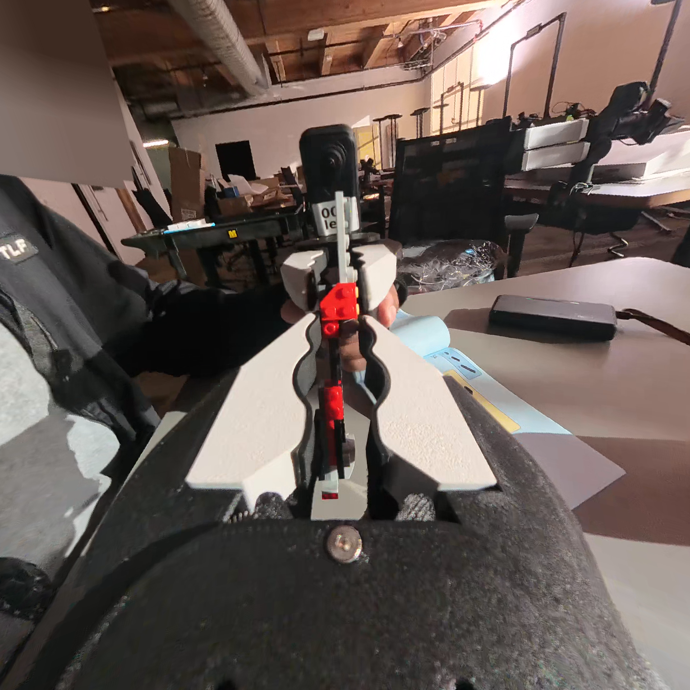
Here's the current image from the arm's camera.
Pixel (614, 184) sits 39.3 in from the camera.
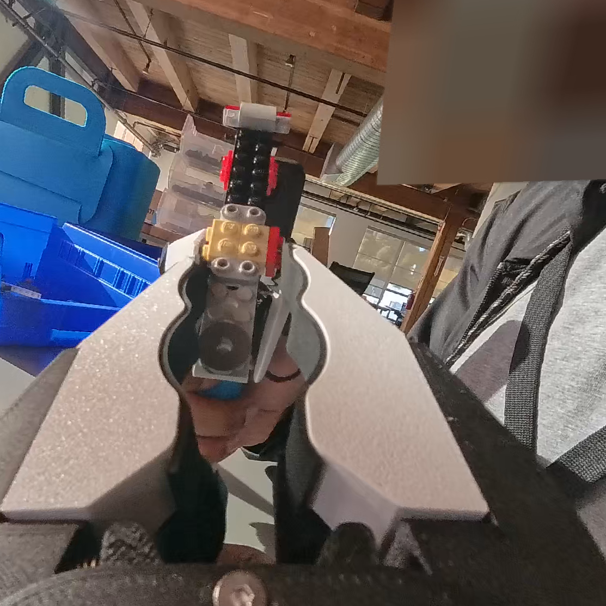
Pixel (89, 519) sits 2.3 in from the camera.
